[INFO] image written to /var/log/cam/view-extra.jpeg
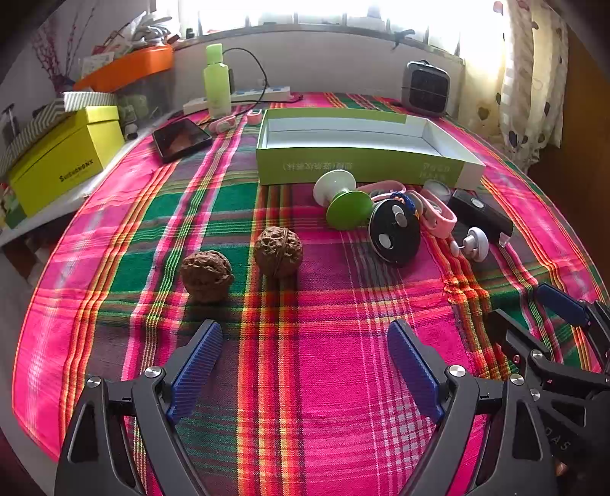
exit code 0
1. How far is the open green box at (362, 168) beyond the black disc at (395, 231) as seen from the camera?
0.051 m.
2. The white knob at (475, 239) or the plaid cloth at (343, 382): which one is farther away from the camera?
The white knob.
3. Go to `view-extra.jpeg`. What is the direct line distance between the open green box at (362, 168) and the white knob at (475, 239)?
0.112 m.
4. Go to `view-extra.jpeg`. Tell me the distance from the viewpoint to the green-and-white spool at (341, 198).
0.143 m.
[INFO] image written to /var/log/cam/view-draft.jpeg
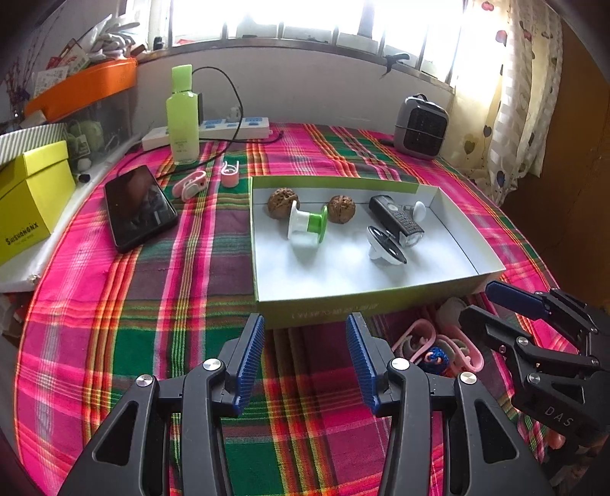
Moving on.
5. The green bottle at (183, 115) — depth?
0.248 m.
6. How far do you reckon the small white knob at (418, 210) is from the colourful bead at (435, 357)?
0.172 m.
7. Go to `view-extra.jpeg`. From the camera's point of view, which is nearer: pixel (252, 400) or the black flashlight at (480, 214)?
Pixel (252, 400).
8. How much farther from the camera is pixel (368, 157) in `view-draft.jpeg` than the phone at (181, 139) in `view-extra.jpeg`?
0.104 m.
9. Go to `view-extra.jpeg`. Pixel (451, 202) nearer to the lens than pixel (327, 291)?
Nope.
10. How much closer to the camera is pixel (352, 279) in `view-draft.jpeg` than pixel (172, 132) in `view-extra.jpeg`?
0.109 m.
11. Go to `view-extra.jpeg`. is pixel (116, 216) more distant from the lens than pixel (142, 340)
Yep.
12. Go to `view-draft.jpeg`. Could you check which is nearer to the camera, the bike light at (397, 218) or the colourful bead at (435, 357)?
The colourful bead.
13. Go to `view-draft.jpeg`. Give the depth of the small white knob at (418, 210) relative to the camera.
0.243 m.
